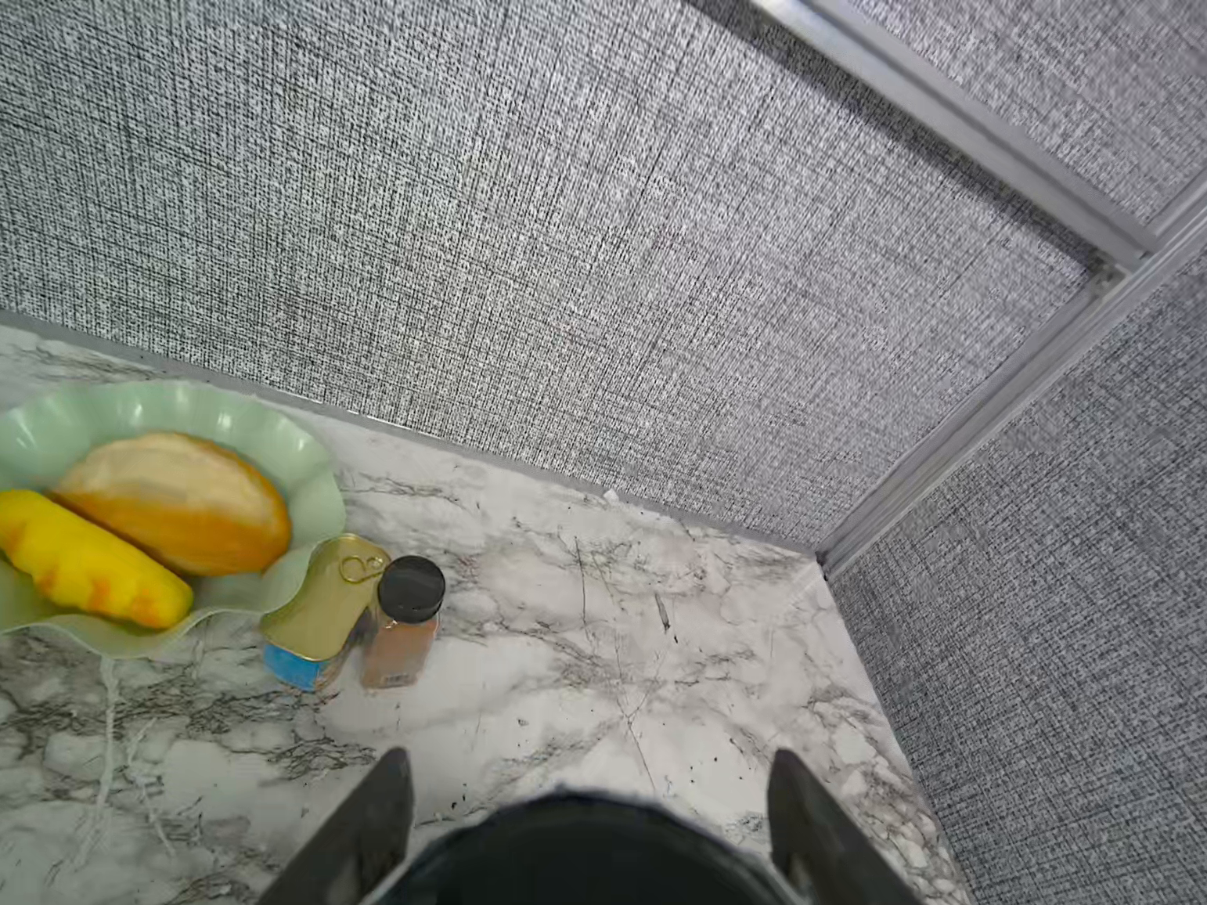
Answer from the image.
right or left: where does the black lid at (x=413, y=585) have to go to get to the green plate at (x=16, y=452)?
left

Is the black lid narrow enough for the jaws at an opening of 2 centimetres?
no

